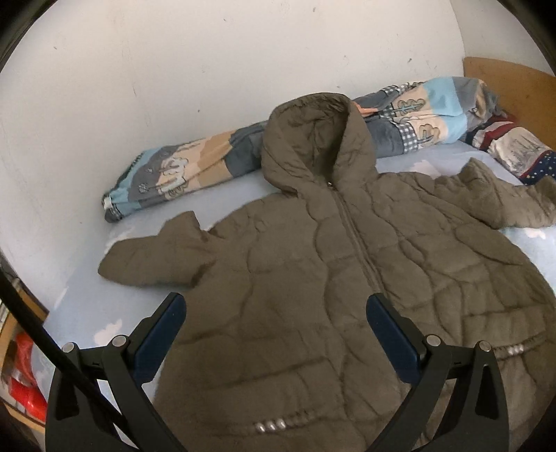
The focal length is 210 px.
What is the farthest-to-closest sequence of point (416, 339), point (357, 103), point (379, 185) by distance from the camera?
point (357, 103) > point (379, 185) > point (416, 339)

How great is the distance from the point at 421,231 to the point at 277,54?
101.3cm

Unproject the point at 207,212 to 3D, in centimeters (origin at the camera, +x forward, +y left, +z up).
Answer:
(54.8, 18.6, 5.2)

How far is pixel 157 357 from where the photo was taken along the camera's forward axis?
0.069 meters

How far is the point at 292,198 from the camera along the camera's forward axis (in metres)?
0.425

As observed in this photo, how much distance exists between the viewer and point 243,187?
2.021 feet

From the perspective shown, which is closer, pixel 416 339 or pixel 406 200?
pixel 416 339

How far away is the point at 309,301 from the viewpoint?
0.740 ft

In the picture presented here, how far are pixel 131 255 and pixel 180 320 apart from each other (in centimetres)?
46.1

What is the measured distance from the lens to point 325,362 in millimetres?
169

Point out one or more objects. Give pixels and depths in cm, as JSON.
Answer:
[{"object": "white wall", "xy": [174, 87], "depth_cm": 87.3}, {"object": "large olive-brown quilted hooded coat", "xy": [330, 296], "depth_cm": 22.4}]

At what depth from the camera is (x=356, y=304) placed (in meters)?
0.208

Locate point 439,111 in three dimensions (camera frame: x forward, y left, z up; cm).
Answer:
(45.5, -52.3, 38.8)

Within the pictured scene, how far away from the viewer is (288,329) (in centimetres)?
20.6

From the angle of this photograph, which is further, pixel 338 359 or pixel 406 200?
pixel 406 200

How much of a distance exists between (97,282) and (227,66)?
3.514 ft

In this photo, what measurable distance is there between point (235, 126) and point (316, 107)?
66.2 centimetres

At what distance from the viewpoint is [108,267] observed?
425mm
